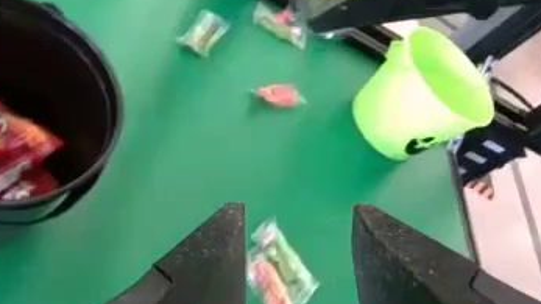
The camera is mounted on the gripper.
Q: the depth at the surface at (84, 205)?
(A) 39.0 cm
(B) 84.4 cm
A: A
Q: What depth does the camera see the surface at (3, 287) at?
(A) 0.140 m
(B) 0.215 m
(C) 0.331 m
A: C
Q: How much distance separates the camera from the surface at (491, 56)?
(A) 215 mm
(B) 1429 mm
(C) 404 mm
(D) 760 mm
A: D
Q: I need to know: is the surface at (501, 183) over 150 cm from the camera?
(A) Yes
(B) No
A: A
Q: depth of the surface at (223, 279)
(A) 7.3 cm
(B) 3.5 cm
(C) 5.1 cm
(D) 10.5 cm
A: A
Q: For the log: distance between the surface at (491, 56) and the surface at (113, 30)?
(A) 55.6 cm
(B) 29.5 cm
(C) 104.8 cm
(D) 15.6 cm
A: A
